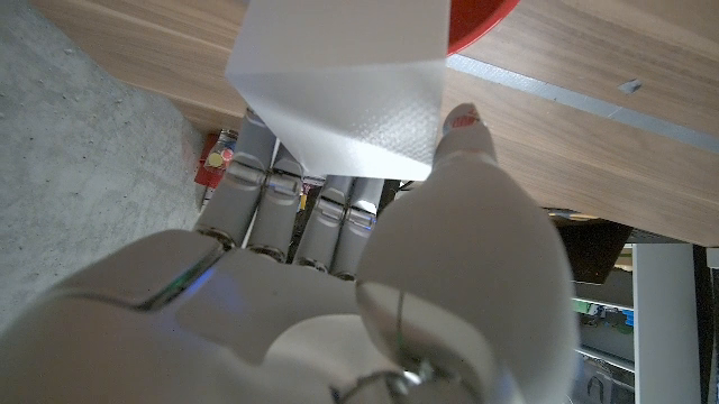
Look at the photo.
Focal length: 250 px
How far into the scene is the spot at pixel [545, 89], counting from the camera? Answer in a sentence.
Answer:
The camera is separated from the spot at pixel [545, 89] by 0.259 metres.
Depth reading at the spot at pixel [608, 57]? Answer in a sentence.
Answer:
From where the picture was taken, the spot at pixel [608, 57] is about 0.214 metres away.
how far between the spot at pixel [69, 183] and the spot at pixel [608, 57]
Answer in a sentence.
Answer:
From the spot at pixel [69, 183] to the spot at pixel [608, 57] it is 0.706 metres.
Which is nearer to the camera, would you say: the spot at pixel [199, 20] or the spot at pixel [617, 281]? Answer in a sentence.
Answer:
Looking at the spot at pixel [199, 20] and the spot at pixel [617, 281], what sits nearer the lens is the spot at pixel [199, 20].
